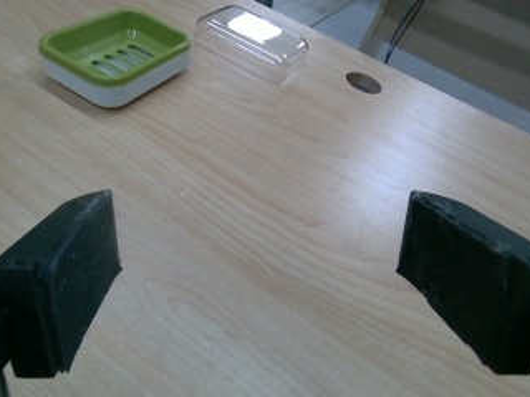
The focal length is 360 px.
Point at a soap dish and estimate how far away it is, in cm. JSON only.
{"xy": [111, 55], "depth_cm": 36.8}
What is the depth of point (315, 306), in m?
0.248
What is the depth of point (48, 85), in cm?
33.5
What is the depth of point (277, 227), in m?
0.286
